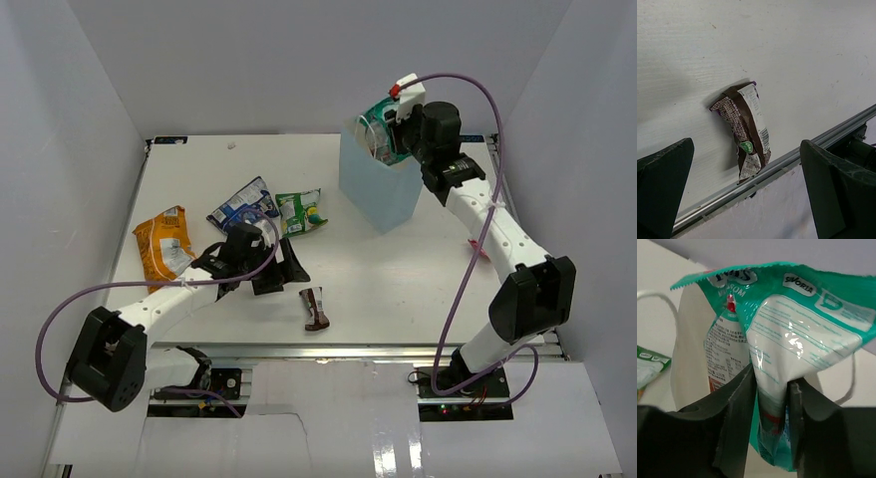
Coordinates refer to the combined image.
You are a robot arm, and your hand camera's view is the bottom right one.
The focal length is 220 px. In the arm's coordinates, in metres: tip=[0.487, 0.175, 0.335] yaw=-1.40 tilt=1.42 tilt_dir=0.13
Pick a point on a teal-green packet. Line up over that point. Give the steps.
Teal-green packet: at (797, 323)
Where the gripper would land: (771, 369)
Gap right in the image ≈ 0.005 m
Gap up in the image ≈ 0.008 m
Image right, in the arm's axes = (cos(yaw), sin(yaw)) = (cos(-1.40), sin(-1.40)) = (0.170, -0.985)
Image up, in the arm's axes = (-sin(yaw), cos(yaw)) = (0.985, 0.170)
Move = gap right · image right + gap up · image up = 0.005 · (0.170, -0.985) + 0.008 · (0.985, 0.170) = (0.009, -0.004) m
Goal = tip + move = (0.487, 0.175) + (0.009, -0.004) = (0.496, 0.171) m
Length of the move = √(0.009² + (-0.004)²) = 0.010 m
Lined up already (within 0.02 m)? 0.010 < 0.02, so yes
